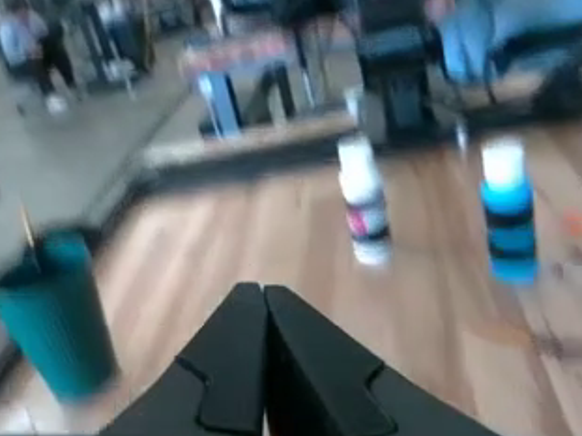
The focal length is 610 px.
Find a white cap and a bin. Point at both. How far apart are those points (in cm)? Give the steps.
White cap: pixel (500, 150), depth ≈ 42.5 cm
Bin: pixel (30, 317), depth ≈ 42.0 cm
Offset across the image ≈ 34.9 cm
Depth offset = 42.5 − 42.0 = 0.5 cm
Total distance = √(offset across the image² + depth offset²) = √(34.9² + 0.5²) = 34.9 cm
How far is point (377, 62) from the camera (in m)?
0.696
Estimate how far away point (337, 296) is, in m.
0.501
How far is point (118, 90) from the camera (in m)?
5.750
